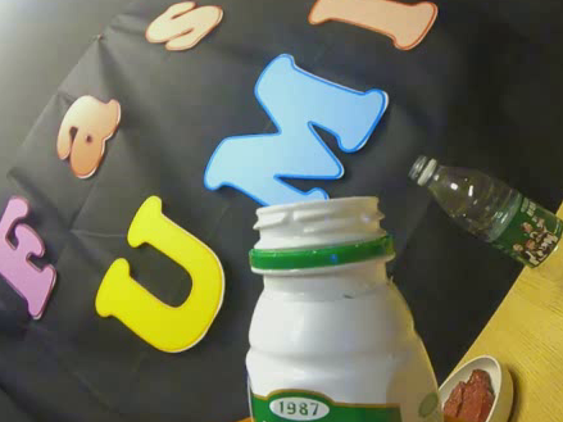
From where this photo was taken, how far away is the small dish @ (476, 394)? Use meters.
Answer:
0.396 m
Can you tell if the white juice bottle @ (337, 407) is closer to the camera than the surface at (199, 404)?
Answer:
yep
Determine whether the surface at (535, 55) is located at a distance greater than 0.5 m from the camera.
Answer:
yep
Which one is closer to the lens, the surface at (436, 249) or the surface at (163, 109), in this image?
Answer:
the surface at (436, 249)
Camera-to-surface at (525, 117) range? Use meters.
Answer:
0.697 m
